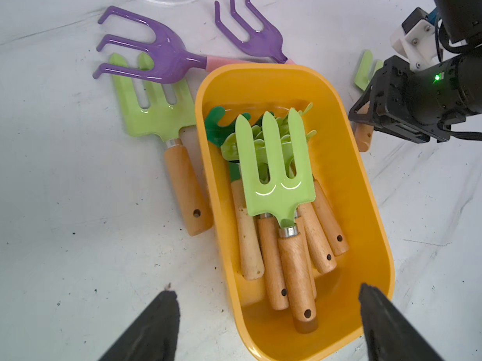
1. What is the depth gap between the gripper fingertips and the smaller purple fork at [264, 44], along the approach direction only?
306 mm
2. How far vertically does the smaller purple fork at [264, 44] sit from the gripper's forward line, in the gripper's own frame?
Up 48 mm
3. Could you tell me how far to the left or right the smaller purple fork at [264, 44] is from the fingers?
Right 4 mm
